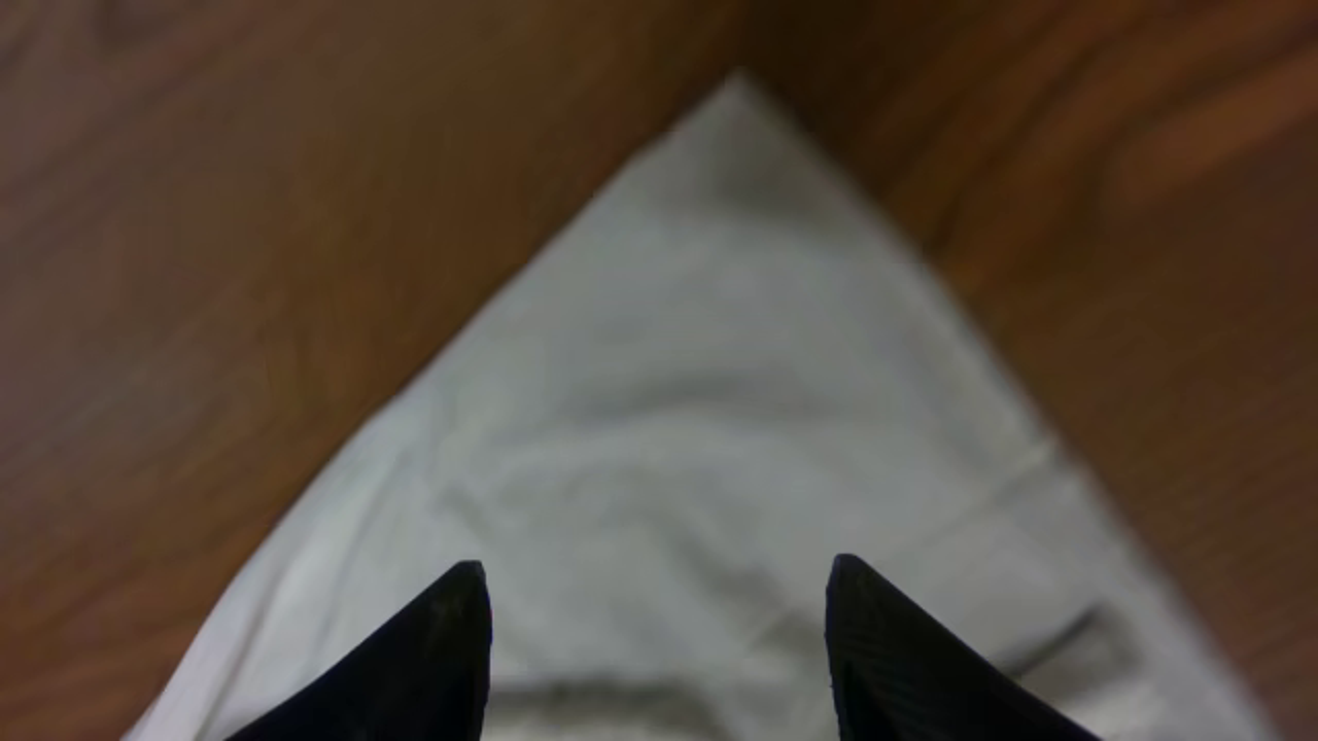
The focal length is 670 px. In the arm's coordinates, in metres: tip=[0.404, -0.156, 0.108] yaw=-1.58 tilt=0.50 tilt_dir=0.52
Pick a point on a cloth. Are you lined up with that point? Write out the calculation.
Cloth: at (715, 410)
Spot straight below the gripper: (754, 480)
Gap right in the picture ≈ -0.012 m
Gap up in the picture ≈ 0.022 m
Picture right, in the arm's axes = (cos(yaw), sin(yaw)) = (cos(-1.58), sin(-1.58)) = (-0.009, -1.000)
Picture up, in the arm's axes = (-sin(yaw), cos(yaw)) = (1.000, -0.009)
Move = gap right * picture right + gap up * picture up = -0.012 * (-0.009, -1.000) + 0.022 * (1.000, -0.009) = (0.022, 0.012) m
Goal = tip + move = (0.404, -0.156) + (0.022, 0.012) = (0.426, -0.144) m
Length of the move = sqrt(0.022^2 + 0.012^2) = 0.025 m
Lined up (within 0.02 m)? 0.025 >= 0.02, so no
